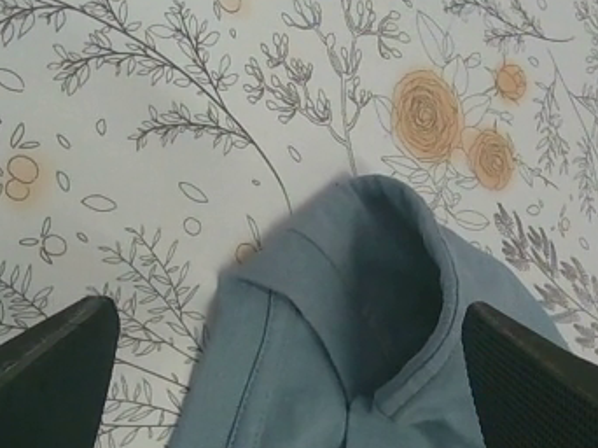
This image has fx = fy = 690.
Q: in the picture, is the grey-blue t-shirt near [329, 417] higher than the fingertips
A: no
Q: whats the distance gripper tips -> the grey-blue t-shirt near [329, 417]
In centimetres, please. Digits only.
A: 11.1
